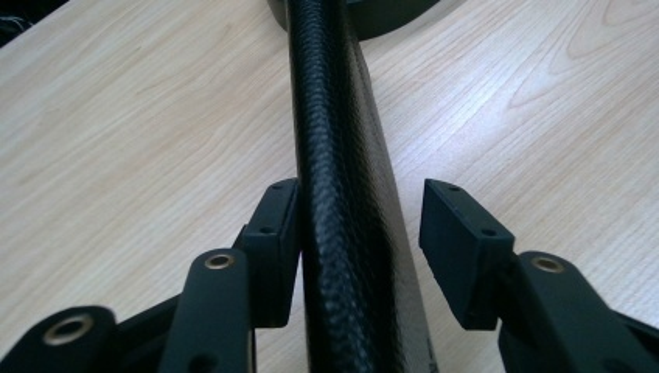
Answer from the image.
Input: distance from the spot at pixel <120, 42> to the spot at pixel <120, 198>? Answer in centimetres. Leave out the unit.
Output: 18.1
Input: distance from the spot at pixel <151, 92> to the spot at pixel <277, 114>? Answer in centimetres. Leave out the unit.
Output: 12.4
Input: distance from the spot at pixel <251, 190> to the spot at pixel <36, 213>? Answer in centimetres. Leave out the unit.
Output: 17.6
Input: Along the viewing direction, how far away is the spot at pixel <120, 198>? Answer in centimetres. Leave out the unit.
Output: 23.1
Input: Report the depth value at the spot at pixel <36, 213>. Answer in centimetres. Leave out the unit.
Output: 24.8
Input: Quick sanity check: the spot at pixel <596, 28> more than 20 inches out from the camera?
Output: No
